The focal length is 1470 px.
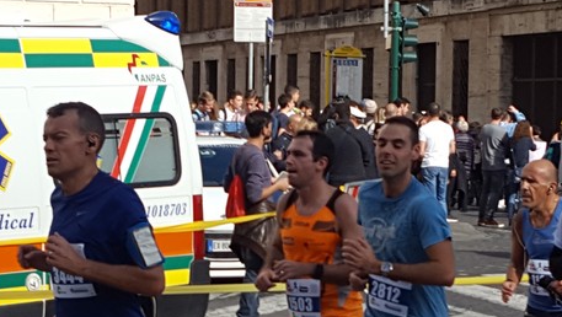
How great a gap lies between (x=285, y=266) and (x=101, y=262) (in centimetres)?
135

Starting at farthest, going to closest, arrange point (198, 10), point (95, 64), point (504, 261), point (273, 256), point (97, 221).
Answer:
point (198, 10) → point (504, 261) → point (95, 64) → point (273, 256) → point (97, 221)

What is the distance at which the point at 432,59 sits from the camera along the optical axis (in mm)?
42889

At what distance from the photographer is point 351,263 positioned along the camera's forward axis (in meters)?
6.10

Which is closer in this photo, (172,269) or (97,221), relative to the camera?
(97,221)

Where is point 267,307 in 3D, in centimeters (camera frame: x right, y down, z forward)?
(-12, 129, 1268)

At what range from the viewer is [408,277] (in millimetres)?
6081

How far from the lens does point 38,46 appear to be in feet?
30.4

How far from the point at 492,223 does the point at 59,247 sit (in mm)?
16797

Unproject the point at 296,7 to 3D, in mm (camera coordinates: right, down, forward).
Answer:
(569, -5357, 52381)

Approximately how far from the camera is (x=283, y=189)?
11.4 m

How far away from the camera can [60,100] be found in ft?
30.1

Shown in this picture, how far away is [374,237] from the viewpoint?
20.8 ft

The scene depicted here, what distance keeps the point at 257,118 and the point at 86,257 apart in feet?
19.4

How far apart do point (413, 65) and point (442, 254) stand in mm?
37532

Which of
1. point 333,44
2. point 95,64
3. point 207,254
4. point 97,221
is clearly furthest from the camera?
point 333,44

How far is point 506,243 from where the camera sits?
61.9ft

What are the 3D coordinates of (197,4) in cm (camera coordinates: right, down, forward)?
(-354, -653, 6236)

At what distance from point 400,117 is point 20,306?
11.1 ft

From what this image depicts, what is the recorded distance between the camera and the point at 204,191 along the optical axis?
14102 millimetres

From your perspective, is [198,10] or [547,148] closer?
[547,148]

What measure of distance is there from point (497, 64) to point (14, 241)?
30.8 metres

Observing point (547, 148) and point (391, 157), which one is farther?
point (547, 148)
